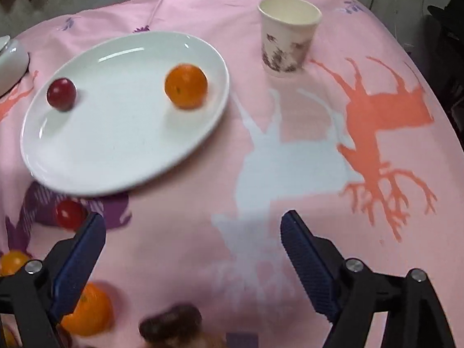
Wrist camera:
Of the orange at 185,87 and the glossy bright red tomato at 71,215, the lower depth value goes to the glossy bright red tomato.
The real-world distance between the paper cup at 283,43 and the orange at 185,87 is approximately 11.6 cm.
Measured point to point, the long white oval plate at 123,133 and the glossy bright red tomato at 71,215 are 10.5 cm apart.
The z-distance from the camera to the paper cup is 24.1 cm.
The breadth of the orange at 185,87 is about 4.5 cm.
